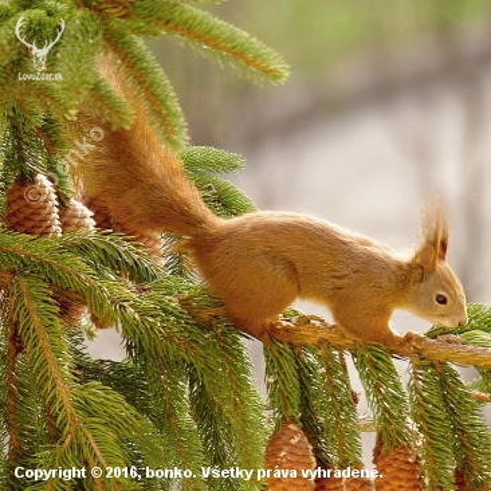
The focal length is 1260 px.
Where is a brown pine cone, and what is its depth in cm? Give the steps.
Location: (32, 208)
Edge pixels: (15, 180), (51, 236)
Size in the image = sqrt((51 - 15)^2 + (236 - 180)^2) = 67 px
Real size: about 5.0 cm
Depth = focal length * real size / size in the image = 1260 * 5.0 / 67 = 94.0 cm
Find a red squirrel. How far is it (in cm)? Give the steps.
Location: (271, 243)
Edge pixels: (78, 162), (464, 323)
Size in the image = sqrt((464 - 78)^2 + (323 - 162)^2) = 418 px
Real size: about 30.5 cm
Depth = focal length * real size / size in the image = 1260 * 30.5 / 418 = 91.9 cm
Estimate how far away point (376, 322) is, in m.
0.916
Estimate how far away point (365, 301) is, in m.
0.928
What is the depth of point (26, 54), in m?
0.729
